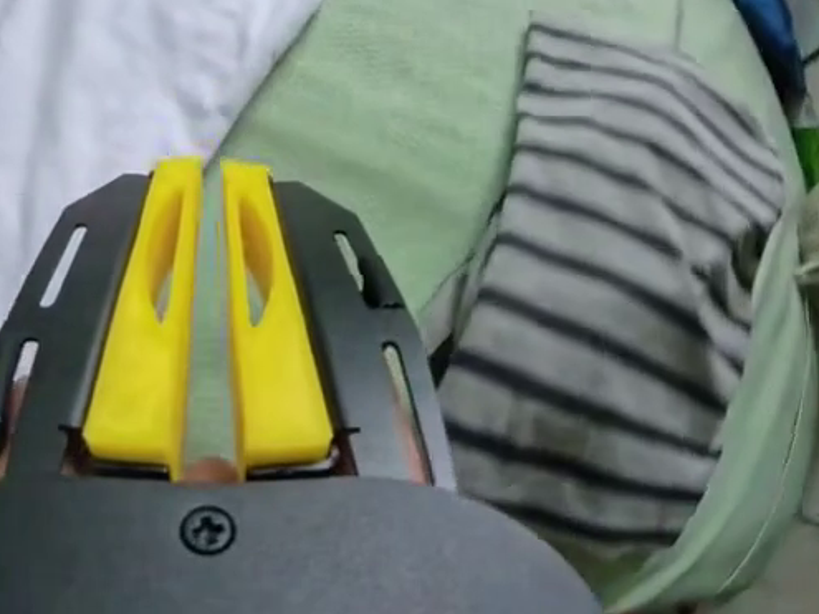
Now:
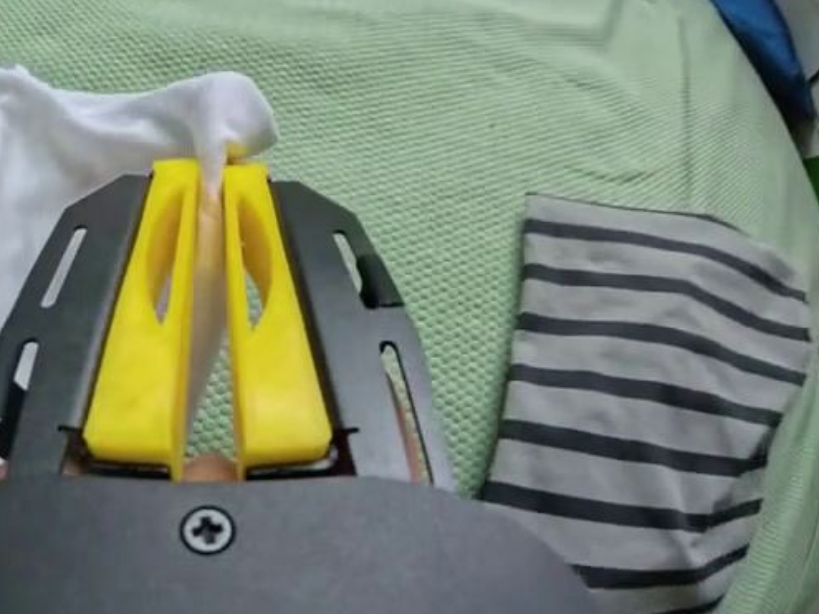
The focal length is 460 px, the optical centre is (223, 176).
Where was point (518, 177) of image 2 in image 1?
[522, 8]
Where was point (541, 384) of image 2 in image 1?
[544, 121]
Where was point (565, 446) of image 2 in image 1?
[569, 165]
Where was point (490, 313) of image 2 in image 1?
[496, 87]
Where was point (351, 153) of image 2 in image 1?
out of view
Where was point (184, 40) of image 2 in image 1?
out of view
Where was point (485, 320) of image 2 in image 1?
[492, 90]
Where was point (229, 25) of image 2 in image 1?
out of view
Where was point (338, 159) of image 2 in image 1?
out of view
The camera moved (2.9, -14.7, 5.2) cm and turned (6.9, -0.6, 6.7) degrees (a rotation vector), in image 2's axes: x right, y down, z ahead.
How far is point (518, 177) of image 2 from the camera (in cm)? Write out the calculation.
Same point in image 1: (522, 8)
Lens distortion: too large to triangulate
Depth by eye: about 33.0 cm
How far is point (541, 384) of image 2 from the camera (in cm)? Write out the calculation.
Same point in image 1: (544, 121)
Lens distortion: too large to triangulate
Depth by eye: about 21.0 cm
